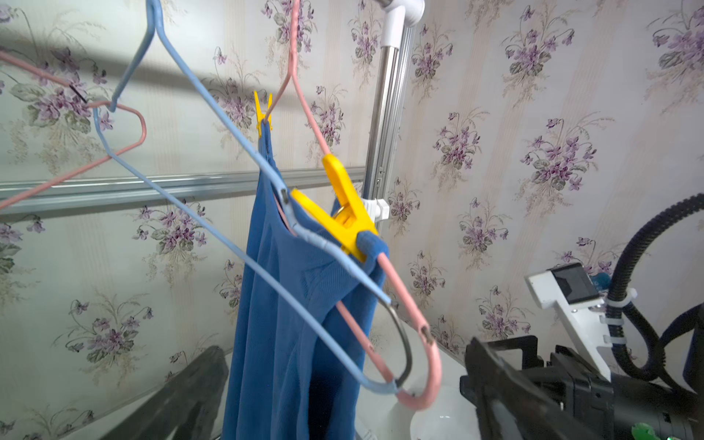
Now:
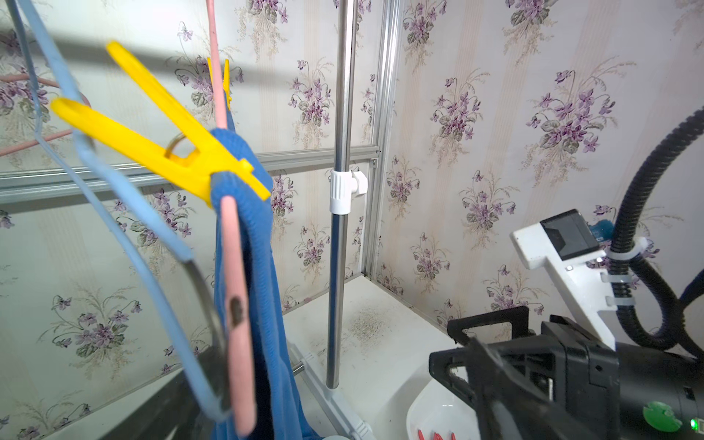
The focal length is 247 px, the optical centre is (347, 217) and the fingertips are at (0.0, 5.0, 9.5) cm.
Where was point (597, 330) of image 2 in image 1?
[596, 363]
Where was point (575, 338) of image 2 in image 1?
[580, 370]
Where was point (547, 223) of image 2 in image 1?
[557, 273]
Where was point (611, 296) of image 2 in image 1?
[608, 335]
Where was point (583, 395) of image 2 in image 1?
[586, 416]
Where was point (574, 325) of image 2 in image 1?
[576, 357]
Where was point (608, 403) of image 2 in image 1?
[605, 423]
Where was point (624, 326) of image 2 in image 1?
[618, 360]
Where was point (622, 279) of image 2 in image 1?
[617, 322]
